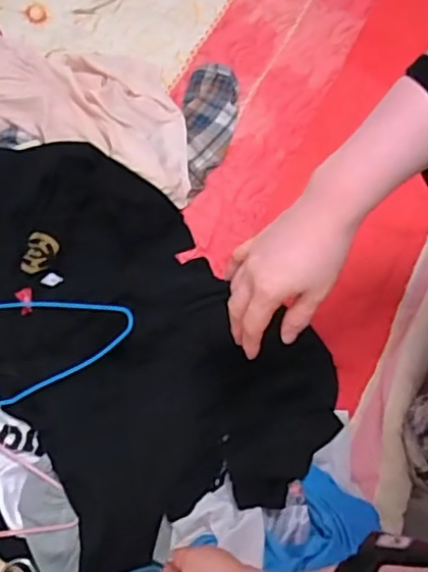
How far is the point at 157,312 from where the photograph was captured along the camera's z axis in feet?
2.647

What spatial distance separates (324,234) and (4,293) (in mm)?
525

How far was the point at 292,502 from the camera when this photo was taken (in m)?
0.774

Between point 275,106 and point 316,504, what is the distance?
636 millimetres

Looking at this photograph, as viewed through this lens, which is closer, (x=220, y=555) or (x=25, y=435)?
(x=220, y=555)

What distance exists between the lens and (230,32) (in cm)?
107.8

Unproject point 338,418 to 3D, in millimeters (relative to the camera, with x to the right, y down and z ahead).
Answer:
(168, 174, 868)

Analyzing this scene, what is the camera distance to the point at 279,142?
1035mm

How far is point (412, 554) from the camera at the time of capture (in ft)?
1.601

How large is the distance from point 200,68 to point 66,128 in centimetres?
28.5

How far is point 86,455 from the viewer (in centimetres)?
74.8

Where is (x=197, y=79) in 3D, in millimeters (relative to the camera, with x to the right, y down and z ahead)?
(-30, -364, 1033)

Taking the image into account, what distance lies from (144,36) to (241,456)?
0.752 meters

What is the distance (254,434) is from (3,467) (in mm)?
310

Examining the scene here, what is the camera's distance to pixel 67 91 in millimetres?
942

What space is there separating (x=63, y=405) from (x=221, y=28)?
2.351ft

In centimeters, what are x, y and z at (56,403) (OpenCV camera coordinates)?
(-19.4, 13.9, 76.9)

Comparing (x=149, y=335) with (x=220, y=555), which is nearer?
(x=220, y=555)

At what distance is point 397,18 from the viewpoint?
1.110 metres

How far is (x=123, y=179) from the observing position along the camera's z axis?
0.912m
